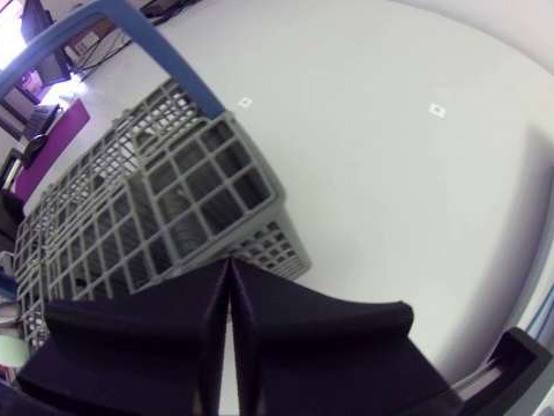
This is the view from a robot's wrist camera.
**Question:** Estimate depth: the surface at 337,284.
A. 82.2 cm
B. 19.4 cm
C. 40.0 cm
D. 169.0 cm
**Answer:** B

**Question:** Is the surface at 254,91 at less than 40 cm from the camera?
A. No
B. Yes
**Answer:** B

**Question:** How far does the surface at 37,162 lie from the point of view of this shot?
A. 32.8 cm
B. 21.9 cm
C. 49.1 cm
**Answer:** C

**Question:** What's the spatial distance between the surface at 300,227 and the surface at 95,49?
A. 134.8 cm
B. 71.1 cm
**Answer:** A

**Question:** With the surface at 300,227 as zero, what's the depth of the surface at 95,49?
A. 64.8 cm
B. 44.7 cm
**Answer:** A

